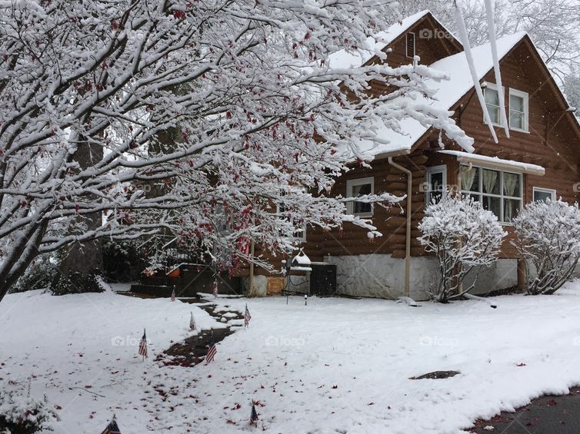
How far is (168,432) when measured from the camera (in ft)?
18.7

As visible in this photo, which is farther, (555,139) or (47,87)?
(555,139)

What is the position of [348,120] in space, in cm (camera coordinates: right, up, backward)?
(57, 94, -515)

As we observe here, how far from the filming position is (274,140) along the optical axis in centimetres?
562

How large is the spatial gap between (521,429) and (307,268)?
9756 millimetres

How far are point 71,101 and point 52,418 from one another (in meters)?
3.49

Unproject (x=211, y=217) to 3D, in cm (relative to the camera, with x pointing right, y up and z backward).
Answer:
(-93, 0, -613)

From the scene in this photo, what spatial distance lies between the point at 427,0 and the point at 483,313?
24.4 metres

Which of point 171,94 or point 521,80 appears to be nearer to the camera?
point 171,94

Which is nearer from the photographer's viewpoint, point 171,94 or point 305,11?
point 305,11

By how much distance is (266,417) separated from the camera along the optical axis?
19.7 ft

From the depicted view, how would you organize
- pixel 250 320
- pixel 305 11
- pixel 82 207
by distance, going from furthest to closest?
pixel 250 320, pixel 82 207, pixel 305 11

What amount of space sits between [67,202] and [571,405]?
584cm

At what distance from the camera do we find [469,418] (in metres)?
5.52

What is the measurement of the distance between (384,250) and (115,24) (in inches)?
447

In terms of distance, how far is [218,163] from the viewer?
5.24m

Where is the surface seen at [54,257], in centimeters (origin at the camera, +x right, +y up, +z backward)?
(-665, -115, -1438)

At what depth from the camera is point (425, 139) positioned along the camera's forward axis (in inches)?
540

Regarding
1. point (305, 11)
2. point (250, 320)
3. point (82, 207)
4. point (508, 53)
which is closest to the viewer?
point (305, 11)

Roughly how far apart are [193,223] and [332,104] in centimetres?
249

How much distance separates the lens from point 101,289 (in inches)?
541

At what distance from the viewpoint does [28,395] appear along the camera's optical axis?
204 inches

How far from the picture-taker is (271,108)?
17.1ft
